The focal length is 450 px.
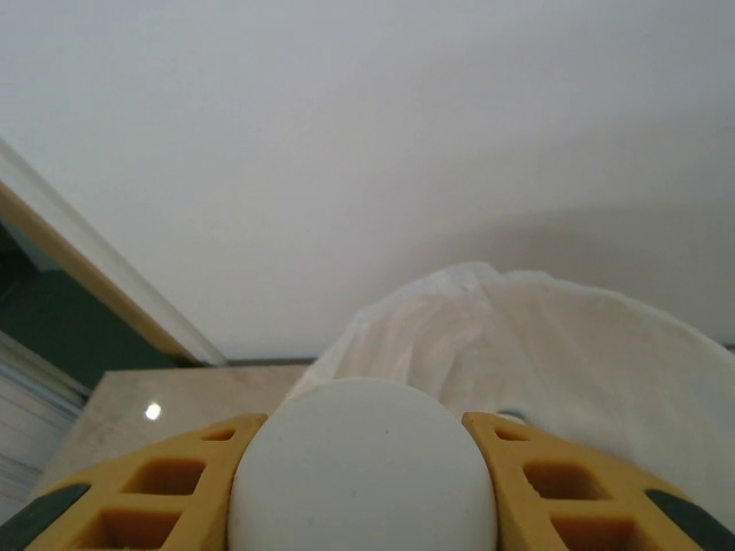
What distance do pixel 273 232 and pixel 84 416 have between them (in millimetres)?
567

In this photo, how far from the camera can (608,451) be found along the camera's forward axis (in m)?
0.34

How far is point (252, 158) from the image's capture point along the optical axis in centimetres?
44.0

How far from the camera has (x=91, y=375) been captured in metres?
0.86

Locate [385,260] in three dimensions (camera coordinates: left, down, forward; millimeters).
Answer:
(-23, -14, 511)

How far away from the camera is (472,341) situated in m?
0.31

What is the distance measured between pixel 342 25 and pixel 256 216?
0.769 ft

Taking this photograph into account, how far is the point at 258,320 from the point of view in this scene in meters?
0.68

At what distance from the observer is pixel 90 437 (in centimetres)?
75.0

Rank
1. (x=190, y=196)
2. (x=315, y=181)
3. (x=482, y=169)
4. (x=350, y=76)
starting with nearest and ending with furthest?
1. (x=350, y=76)
2. (x=482, y=169)
3. (x=315, y=181)
4. (x=190, y=196)

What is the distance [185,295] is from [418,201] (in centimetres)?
40.4

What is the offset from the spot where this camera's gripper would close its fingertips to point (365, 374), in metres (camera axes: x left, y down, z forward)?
(0.000, 0.034, 0.207)

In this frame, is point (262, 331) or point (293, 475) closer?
point (293, 475)

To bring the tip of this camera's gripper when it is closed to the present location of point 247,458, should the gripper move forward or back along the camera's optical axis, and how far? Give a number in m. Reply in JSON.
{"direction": "back", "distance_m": 0.023}

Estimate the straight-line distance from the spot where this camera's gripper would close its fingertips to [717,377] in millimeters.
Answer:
207

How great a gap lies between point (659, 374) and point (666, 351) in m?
0.02

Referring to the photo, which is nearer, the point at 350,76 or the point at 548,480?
the point at 548,480

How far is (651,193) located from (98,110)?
1.679ft

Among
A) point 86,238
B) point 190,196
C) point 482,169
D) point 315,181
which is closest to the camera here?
point 482,169

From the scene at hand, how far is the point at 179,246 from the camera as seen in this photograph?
577 millimetres

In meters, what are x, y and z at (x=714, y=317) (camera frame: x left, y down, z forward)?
(-0.367, 0.047, 0.470)

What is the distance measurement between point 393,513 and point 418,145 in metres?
0.36

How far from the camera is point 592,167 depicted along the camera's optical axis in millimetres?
371

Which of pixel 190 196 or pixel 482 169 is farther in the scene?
pixel 190 196

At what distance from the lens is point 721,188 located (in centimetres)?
36.1

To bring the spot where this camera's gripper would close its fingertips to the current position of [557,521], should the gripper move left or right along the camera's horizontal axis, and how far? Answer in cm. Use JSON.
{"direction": "right", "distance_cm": 2.3}

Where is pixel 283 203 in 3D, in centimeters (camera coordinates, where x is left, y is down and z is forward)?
(8.6, -7.3, 47.8)
